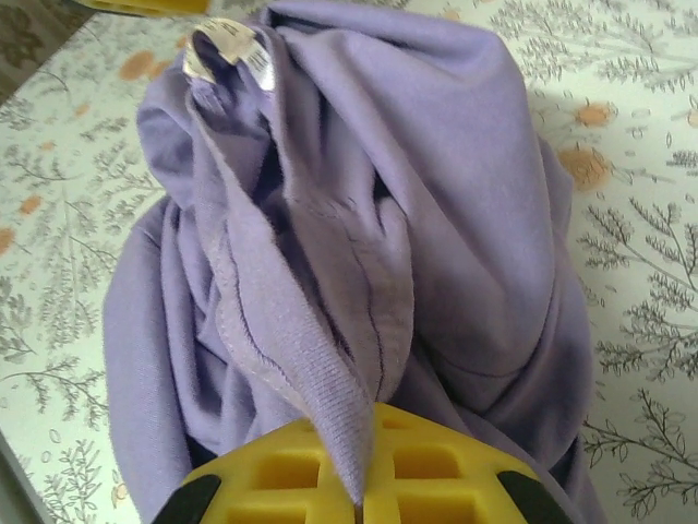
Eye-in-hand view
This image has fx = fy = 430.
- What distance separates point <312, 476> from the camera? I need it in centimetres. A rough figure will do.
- 7 cm
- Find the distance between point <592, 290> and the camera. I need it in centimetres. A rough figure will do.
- 20 cm
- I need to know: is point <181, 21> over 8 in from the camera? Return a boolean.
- true
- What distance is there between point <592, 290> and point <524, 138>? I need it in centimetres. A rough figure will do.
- 10 cm
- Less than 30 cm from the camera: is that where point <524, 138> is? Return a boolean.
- true
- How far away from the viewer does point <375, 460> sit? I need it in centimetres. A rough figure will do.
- 7 cm
